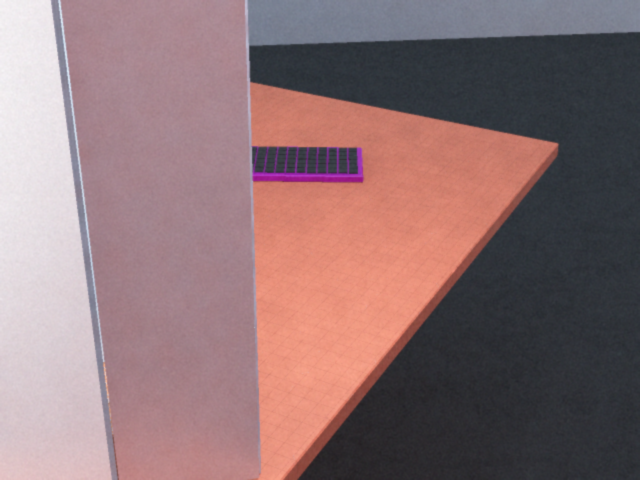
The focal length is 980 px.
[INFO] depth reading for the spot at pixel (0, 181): 2.9 feet.
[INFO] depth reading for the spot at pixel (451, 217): 5.4 feet.
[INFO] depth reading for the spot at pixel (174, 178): 2.9 feet.
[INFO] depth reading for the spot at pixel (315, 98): 7.0 feet.
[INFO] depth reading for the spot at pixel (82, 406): 3.3 feet.
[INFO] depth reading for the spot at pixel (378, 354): 4.3 feet.
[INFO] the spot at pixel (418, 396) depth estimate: 7.4 feet.
